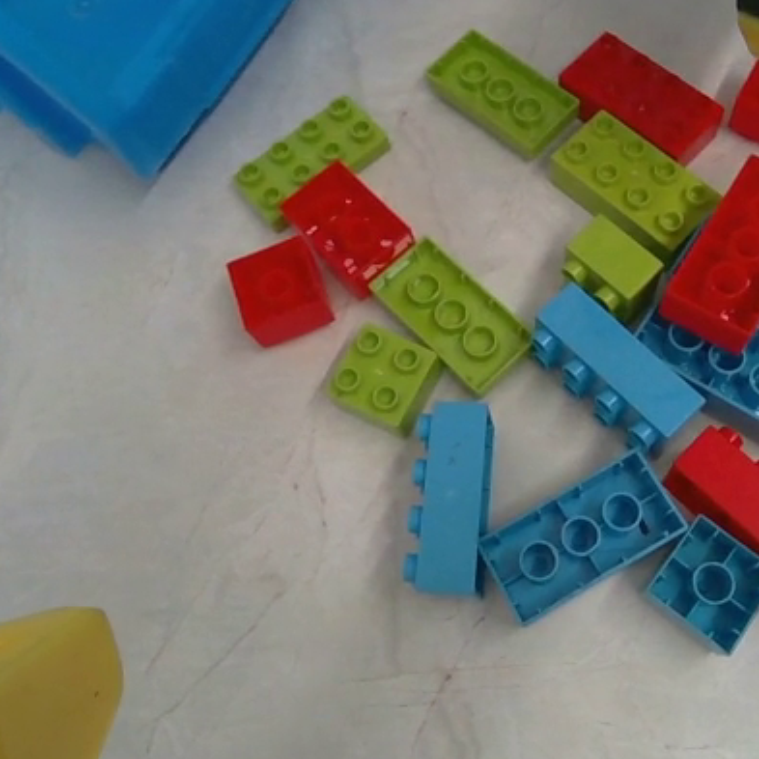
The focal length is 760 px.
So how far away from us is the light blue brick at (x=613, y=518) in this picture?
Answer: 25.9 cm
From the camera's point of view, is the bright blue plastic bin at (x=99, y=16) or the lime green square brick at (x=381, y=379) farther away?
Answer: The bright blue plastic bin
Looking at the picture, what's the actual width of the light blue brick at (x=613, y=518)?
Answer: 3.1 cm
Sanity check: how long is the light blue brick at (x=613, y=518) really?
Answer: 6.3 cm
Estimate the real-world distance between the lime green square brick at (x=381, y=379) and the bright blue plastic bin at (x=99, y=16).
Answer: 25.3 cm
